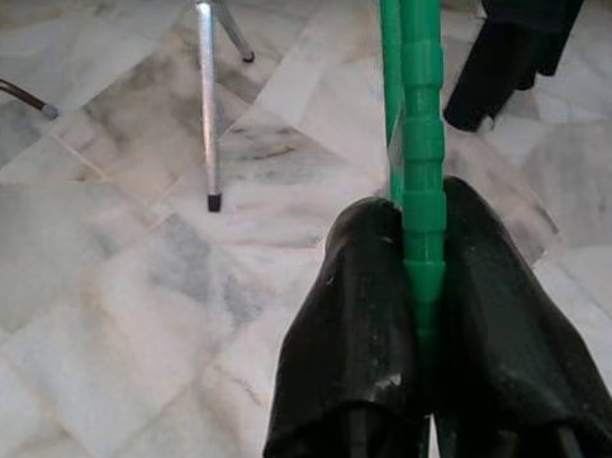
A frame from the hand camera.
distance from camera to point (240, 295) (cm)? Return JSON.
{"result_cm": 87.0}
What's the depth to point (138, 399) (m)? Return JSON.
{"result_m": 0.768}
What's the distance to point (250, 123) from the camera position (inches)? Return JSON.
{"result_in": 43.9}
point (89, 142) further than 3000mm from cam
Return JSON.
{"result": false}
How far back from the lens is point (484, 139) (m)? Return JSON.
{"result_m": 1.081}
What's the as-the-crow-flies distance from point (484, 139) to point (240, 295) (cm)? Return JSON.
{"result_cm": 61.3}
